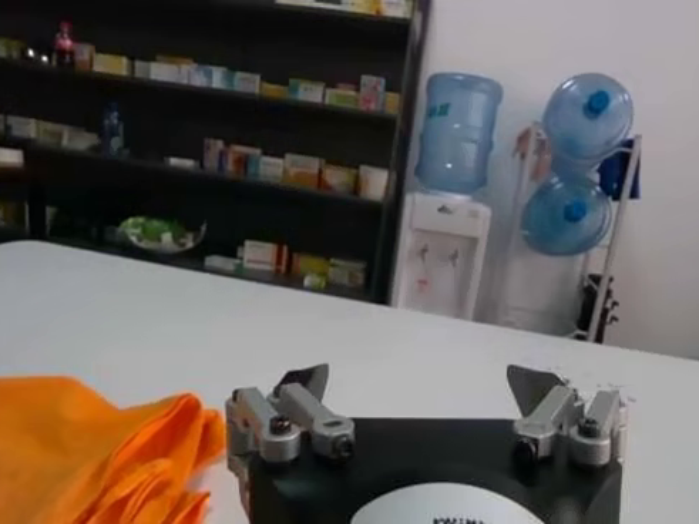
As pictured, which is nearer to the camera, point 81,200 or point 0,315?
point 0,315

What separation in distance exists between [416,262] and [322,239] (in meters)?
0.567

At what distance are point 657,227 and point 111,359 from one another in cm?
199.0

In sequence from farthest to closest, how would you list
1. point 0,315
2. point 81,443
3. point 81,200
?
point 81,200 > point 0,315 > point 81,443

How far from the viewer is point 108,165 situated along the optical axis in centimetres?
223.0

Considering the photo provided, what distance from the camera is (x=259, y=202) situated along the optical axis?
2.104m

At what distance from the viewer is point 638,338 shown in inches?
74.37

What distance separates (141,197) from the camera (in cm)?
223.0

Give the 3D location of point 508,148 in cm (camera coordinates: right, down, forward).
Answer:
(65.0, -46.0, 184.2)

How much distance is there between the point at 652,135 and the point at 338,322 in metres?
1.723

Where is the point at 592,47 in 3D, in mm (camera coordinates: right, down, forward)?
(934, -823, 1697)

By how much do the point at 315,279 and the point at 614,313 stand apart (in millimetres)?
1276

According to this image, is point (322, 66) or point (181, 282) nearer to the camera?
point (181, 282)

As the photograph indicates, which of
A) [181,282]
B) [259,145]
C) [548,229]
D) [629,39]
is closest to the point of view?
[181,282]

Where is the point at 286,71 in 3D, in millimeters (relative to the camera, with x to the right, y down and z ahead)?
(-254, -784, 1959)

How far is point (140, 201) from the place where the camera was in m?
2.236

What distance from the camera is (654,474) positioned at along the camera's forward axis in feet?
1.196

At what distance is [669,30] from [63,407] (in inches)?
83.87

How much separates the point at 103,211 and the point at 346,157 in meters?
1.187

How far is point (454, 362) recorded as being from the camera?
21.30 inches

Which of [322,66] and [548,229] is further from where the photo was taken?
[322,66]

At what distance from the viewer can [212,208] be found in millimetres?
2162

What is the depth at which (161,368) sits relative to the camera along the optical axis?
46.4 centimetres
